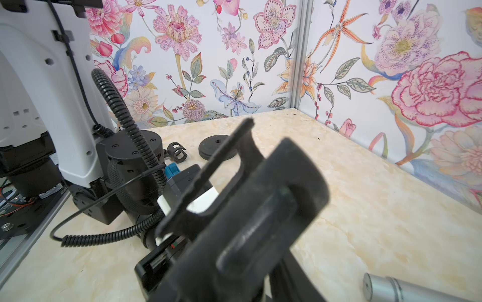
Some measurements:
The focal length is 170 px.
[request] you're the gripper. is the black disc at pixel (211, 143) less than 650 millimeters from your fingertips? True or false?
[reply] true
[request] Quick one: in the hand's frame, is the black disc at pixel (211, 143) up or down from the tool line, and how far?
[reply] down by 122 millimeters
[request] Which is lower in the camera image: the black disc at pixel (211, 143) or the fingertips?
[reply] the fingertips
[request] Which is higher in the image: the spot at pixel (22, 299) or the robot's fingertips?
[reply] the robot's fingertips
